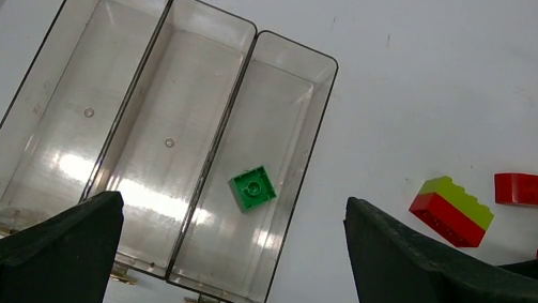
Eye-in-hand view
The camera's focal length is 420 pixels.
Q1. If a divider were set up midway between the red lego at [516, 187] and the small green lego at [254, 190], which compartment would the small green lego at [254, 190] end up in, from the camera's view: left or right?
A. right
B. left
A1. B

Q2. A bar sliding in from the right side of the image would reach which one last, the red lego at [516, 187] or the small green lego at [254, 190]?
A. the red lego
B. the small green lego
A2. B

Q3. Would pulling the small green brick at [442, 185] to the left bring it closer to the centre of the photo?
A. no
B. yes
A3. B

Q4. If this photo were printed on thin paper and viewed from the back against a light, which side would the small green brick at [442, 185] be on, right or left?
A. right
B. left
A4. B

